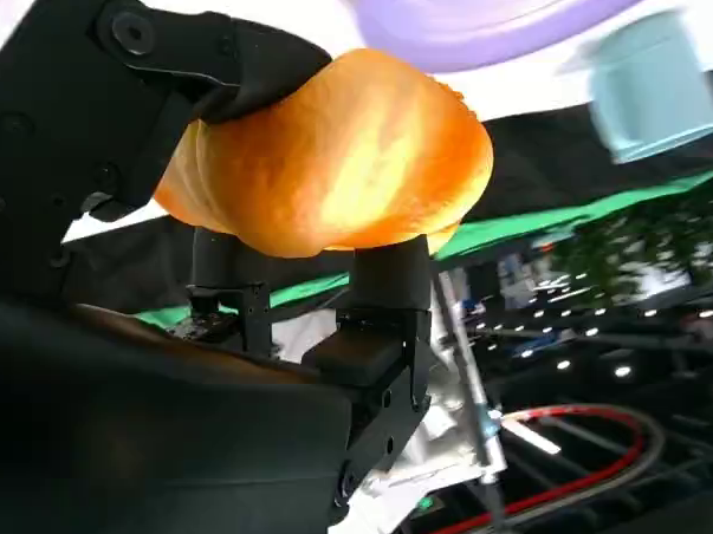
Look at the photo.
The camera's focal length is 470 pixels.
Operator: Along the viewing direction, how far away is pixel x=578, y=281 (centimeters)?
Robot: 457.5 cm
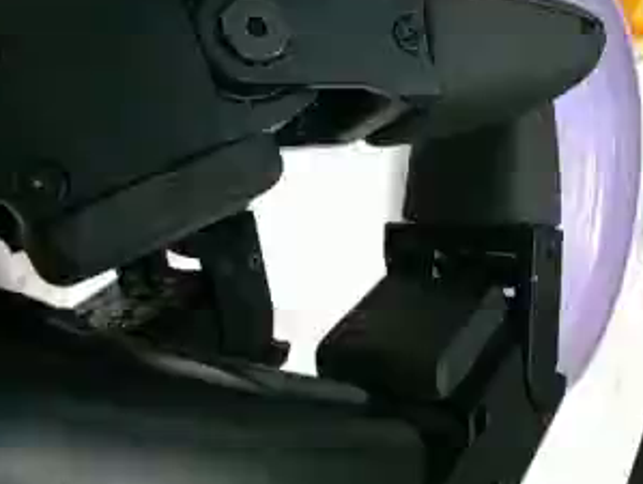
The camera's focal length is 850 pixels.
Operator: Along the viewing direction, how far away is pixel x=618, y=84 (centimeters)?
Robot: 41.8 cm
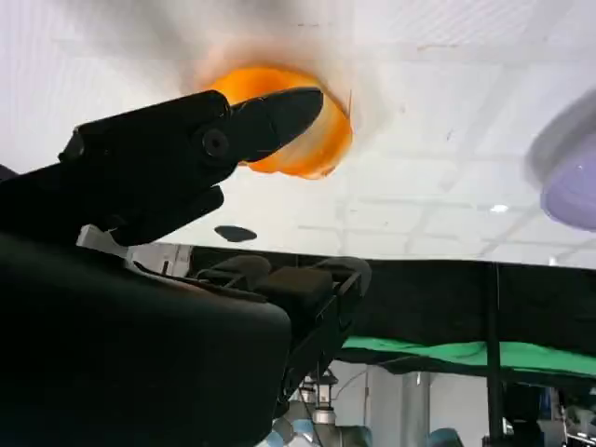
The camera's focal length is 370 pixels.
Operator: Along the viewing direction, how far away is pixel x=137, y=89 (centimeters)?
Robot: 23.5 cm
